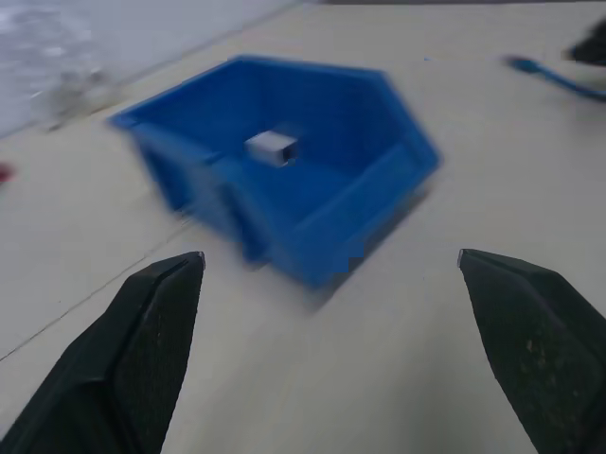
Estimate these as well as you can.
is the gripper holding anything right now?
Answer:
no, nothing
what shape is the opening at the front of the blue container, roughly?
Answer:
a wide notch with slanted sides
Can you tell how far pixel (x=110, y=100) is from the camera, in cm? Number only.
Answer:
52.6
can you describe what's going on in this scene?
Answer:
two dark gripper fingers are open above a pale tabletop, facing a blue open-top bin with a small whitish block inside. there's something clear and crinkly-looking at the upper left and a thin blue item at the upper right. the picture is a bit blurry.
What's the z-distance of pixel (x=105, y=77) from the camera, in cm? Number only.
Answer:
52.9
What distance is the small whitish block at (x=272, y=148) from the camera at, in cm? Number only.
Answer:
30.1
